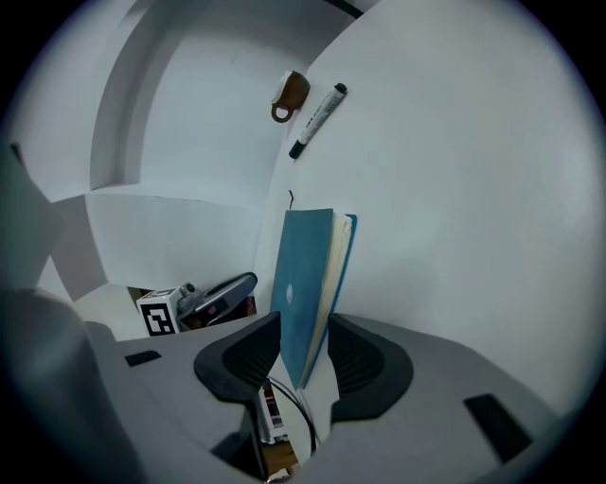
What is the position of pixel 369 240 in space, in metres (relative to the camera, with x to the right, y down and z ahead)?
(0.045, -0.002, 0.092)

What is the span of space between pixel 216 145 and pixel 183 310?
598 millimetres

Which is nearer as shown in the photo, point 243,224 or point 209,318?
point 209,318

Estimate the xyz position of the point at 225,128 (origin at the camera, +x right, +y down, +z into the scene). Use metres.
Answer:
(-0.312, -0.460, 0.436)

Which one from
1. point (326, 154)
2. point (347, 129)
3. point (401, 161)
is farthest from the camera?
point (326, 154)

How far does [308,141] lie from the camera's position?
8.14 inches

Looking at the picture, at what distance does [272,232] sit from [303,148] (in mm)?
203

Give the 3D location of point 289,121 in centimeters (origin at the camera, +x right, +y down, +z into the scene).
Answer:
(-4.4, -36.8, 35.3)

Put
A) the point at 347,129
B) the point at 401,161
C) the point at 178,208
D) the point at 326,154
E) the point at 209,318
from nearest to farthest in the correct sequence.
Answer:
the point at 401,161 → the point at 347,129 → the point at 326,154 → the point at 209,318 → the point at 178,208

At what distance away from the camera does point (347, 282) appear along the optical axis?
10.7 cm

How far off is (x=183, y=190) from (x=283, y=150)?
46.6 cm

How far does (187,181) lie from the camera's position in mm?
467

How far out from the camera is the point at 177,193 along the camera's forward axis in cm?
46.8

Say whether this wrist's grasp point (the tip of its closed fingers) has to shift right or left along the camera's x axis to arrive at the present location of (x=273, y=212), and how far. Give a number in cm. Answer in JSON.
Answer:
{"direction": "left", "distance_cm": 7.3}

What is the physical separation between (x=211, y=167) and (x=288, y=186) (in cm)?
45.2

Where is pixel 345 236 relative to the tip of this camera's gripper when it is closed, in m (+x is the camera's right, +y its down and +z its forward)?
(0.039, -0.058, 0.002)

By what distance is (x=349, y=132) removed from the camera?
11.7 centimetres

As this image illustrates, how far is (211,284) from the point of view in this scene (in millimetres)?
527

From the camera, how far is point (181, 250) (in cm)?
42.0

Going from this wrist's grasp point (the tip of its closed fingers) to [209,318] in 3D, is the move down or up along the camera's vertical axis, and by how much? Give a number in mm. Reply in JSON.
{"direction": "down", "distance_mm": 62}

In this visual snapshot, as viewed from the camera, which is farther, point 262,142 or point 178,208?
point 262,142

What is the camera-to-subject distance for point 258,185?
1.925ft

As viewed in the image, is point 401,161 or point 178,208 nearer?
point 401,161

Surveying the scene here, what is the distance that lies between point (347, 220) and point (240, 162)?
23.64 inches

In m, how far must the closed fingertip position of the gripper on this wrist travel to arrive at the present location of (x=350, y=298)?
0.044

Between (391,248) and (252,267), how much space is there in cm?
55.9

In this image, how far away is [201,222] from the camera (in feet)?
1.345
